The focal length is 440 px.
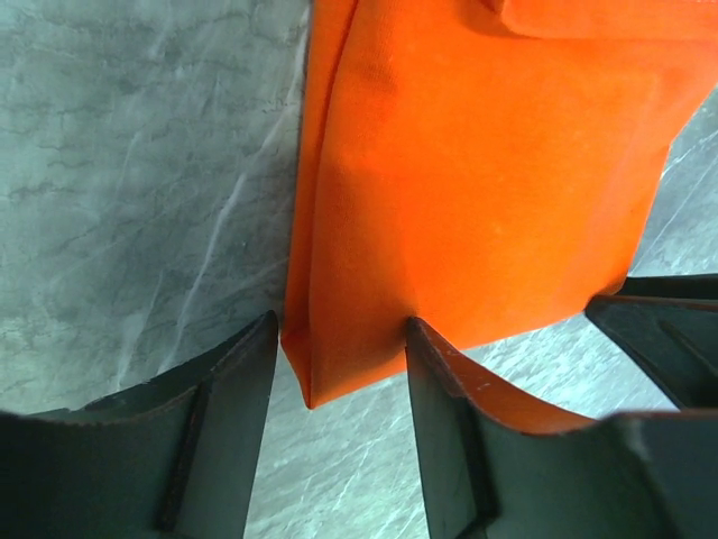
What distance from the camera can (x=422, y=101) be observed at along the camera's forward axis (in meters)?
0.13

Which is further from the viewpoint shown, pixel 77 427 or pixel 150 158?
pixel 150 158

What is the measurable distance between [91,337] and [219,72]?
0.259ft

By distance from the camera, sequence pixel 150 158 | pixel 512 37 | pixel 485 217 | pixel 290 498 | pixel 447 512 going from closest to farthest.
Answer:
pixel 447 512 < pixel 150 158 < pixel 512 37 < pixel 485 217 < pixel 290 498

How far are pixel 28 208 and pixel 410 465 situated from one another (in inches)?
9.44

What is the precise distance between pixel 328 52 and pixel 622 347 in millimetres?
210

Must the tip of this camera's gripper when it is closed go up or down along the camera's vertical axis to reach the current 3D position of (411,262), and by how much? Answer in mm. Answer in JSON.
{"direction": "up", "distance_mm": 21}

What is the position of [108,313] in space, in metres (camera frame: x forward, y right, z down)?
(0.120, -0.069, 0.011)

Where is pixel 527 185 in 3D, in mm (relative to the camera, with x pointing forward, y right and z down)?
(162, 63, -32)

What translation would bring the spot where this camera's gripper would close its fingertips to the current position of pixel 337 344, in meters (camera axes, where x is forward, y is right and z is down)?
(-0.007, -0.001, 0.006)

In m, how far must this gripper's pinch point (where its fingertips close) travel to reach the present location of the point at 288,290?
0.02

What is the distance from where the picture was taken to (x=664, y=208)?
289 mm

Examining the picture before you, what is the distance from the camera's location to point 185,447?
74 millimetres

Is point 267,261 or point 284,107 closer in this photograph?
point 284,107

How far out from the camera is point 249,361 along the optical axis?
0.374ft

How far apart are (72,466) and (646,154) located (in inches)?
8.90

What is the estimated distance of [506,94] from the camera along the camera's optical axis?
13.9 centimetres

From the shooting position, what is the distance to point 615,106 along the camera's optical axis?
0.529ft

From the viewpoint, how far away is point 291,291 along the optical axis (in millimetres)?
148

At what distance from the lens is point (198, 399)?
3.16 inches

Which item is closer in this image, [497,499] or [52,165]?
[497,499]

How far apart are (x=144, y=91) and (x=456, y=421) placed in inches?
3.79

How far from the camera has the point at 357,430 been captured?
0.22 m

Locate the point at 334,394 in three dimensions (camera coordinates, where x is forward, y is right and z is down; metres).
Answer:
(0.155, -0.008, 0.043)

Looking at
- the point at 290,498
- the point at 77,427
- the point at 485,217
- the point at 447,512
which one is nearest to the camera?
the point at 77,427

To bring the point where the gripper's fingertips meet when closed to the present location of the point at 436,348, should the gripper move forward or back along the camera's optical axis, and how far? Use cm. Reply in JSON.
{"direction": "back", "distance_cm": 3.9}

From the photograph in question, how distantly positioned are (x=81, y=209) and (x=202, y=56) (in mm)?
46
